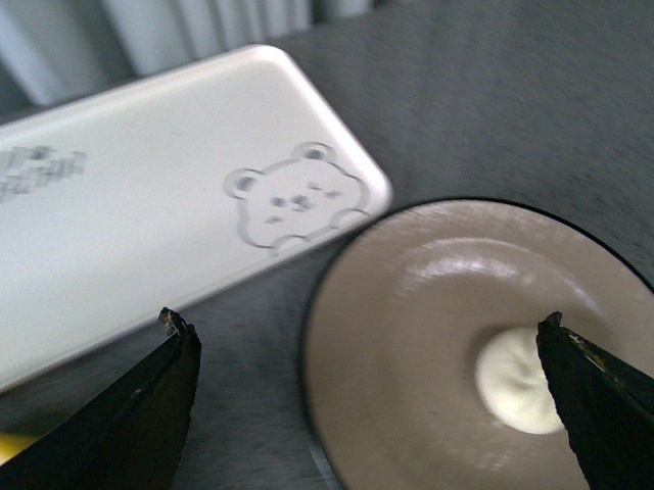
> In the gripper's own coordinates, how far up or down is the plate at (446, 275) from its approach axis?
Down by 86 mm.
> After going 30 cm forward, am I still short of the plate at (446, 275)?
No.
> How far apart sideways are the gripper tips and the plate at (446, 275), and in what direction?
Right by 74 mm.
